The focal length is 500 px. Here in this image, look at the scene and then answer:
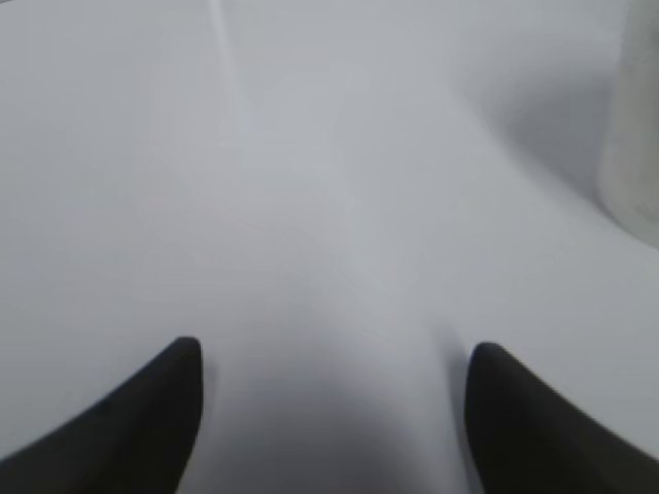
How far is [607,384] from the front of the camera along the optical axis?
0.130 metres

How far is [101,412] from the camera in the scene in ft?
0.277

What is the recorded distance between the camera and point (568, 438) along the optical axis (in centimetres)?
8.0

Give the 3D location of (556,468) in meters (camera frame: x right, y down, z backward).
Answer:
(0.035, 0.037, -0.079)

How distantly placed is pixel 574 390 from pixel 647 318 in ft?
0.103

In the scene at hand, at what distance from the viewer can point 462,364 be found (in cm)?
13.4

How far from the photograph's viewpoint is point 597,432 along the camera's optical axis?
3.25 inches

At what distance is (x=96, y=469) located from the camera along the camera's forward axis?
0.069 metres

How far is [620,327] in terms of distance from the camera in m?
0.138

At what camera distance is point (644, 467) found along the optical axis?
0.073m

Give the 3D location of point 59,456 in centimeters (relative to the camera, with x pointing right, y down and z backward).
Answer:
(-3.8, 3.2, -7.2)

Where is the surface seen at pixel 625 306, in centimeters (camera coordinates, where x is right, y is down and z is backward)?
(8.2, 2.1, -14.2)

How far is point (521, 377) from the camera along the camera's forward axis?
3.92 inches

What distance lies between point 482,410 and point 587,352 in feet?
0.146

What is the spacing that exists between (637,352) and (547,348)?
0.023 meters
